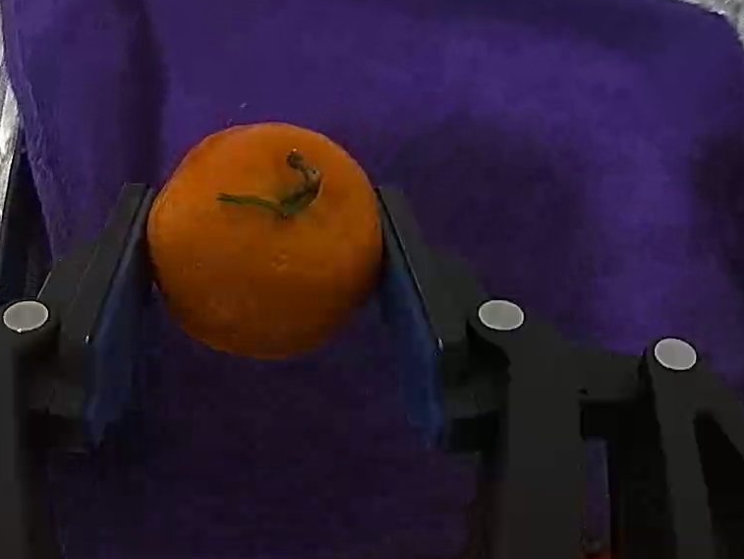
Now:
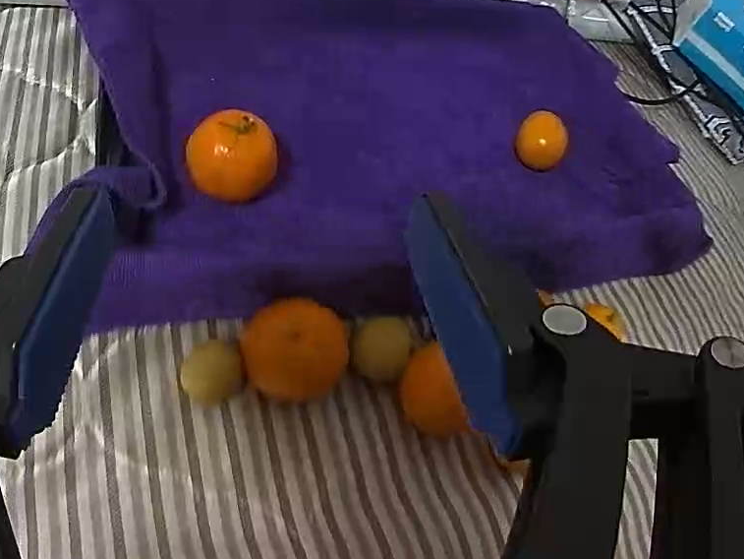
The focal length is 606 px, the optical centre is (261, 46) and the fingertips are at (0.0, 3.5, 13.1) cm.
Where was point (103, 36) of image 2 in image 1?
[40, 14]
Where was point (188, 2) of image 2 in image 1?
out of view
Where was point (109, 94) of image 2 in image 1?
[26, 130]
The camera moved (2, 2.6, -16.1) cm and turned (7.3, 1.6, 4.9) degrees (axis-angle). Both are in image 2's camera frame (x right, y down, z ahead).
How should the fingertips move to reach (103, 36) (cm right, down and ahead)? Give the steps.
Match in image 1: (40, 14)
Lens distortion: small
Without the rotation = (40, 14) rotated by (-7.3, -1.6, -4.9) degrees = (21, 111)
Shift in x = 21 - 103 = -82 px
Pixels from centre = 21 - 261 = -240 px
Depth = (focal length * move right - pixels from centre * move ahead) / shift = (606 * 2 - (-240) * (-16.1)) / (-82) = (1212 - 3864) / (-82) = -2652 / (-82) = 32.3 cm
Right of the camera ≈ -8.6 cm
Down from the camera ≈ -0.5 cm
Offset = (right, down, depth) - fingertips = (-8.6, -0.5, 32.3) - (0.0, 3.5, 13.1) = (-8.6, -4.0, 19.2) cm
Between the fingers? no
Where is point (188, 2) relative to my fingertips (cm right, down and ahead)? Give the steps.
Match in image 1: out of view, so can't triangulate
Depth by eye ≈ 37.3 cm
Right of the camera = (x - centre x) * depth / focal length = (188 - 261) * 37.3 / 606 = -4.5 cm
Down from the camera = (y - centre y) * depth / focal length = (2 - 46) * 37.3 / 606 = -2.7 cm
Offset = (right, down, depth) - fingertips = (-4.5, -2.7, 37.3) - (0.0, 3.5, 13.1) = (-4.5, -6.2, 24.2) cm
Between the fingers? no
